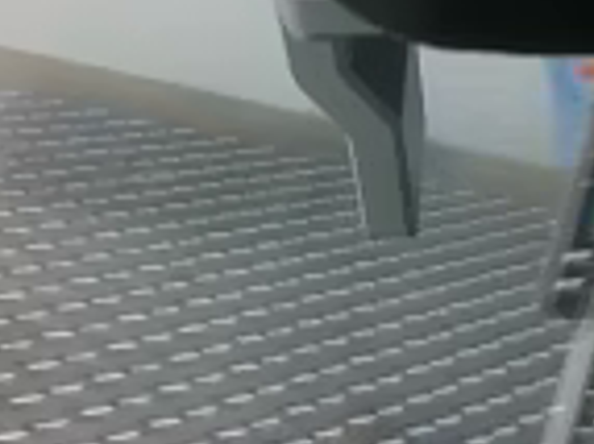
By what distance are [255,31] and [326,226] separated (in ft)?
1.93

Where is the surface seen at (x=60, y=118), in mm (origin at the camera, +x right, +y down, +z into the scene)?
(-107, -48, 613)

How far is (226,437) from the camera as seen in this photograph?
400 mm

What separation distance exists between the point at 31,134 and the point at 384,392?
0.751 ft

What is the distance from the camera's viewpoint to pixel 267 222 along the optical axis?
552mm

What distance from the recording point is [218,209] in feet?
1.81

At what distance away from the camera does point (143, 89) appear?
2.205 ft

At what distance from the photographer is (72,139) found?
1.943 feet

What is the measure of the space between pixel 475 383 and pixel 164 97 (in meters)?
0.27

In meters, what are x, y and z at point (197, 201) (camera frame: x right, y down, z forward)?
(-0.042, -0.009, 0.559)

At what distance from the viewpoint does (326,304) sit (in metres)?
0.49

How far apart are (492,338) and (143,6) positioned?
701 mm

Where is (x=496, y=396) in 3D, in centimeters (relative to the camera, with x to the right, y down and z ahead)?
(7.1, 6.3, 45.2)

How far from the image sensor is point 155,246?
51.0 centimetres

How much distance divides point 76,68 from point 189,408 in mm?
308

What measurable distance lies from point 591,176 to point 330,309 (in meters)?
0.23

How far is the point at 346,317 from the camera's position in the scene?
48.5 centimetres

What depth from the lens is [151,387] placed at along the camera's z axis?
421mm
